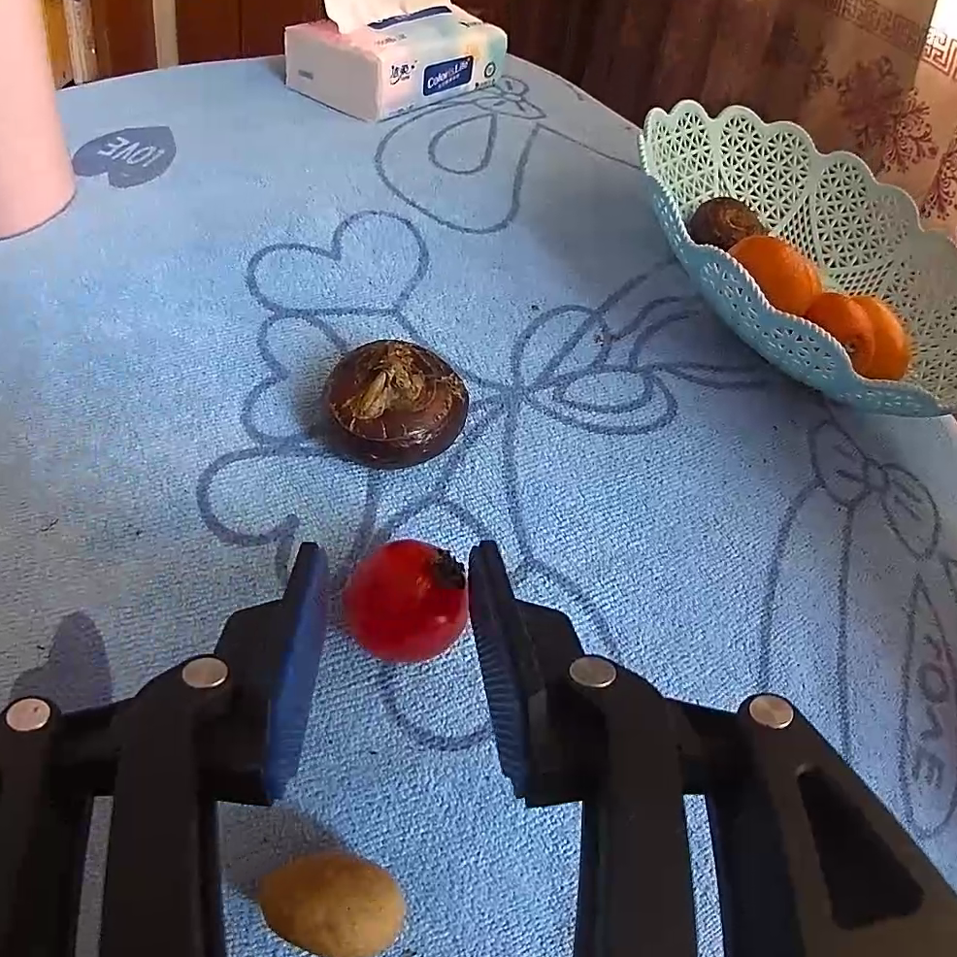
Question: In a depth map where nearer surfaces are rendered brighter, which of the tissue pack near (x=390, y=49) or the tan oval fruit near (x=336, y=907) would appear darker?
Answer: The tissue pack

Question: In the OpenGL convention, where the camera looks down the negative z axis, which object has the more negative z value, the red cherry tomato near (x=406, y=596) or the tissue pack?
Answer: The tissue pack

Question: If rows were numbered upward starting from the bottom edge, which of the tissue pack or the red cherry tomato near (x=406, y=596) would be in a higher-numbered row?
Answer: The tissue pack

